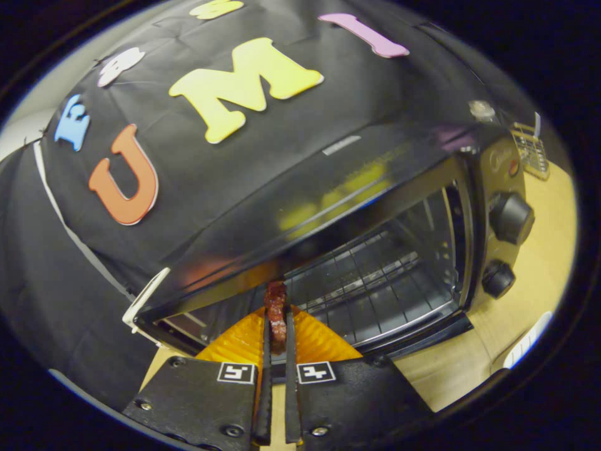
The distance between the camera and the point at (x=163, y=215) comes out to 44.7 cm.
The depth of the point at (x=122, y=206) minus the depth of the point at (x=294, y=254) comes out to 31.5 cm.
In camera coordinates, the point at (x=283, y=118) has a depth of 40.7 cm.
